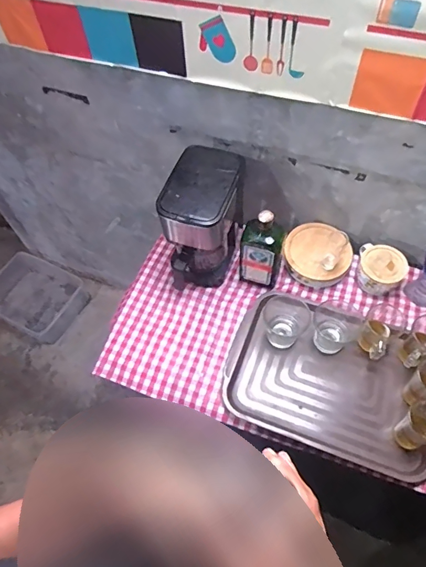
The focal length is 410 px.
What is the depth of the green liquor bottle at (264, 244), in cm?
90.5
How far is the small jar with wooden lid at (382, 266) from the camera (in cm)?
93.6
